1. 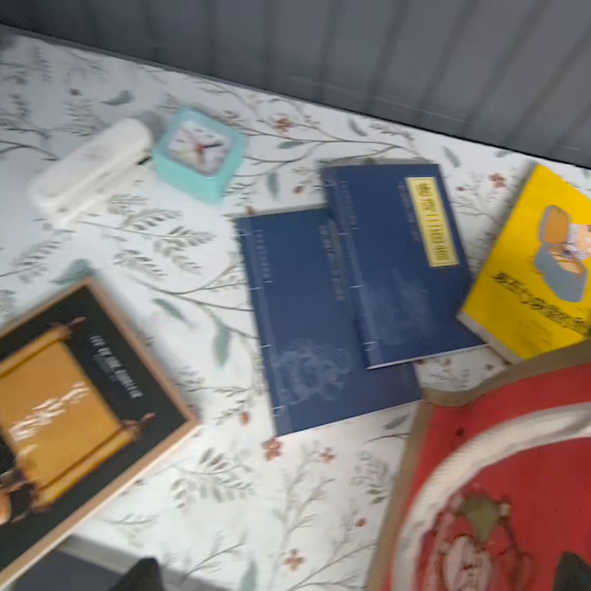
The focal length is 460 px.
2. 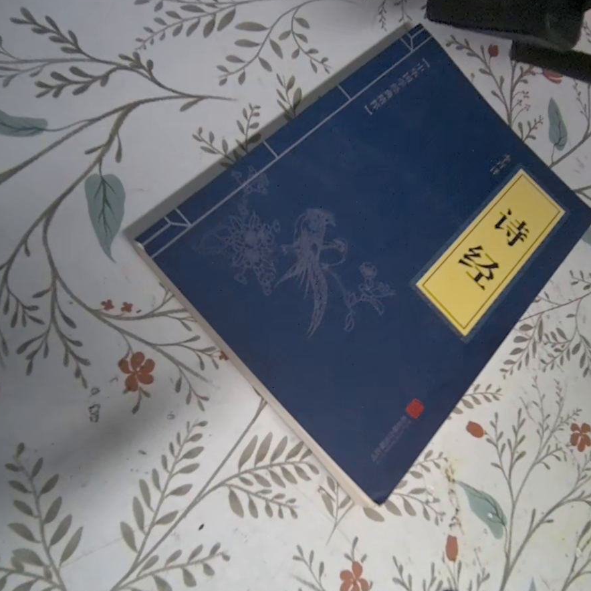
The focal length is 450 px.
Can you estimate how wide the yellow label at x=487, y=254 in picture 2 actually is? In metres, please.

0.031

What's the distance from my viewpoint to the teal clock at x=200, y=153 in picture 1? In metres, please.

0.400

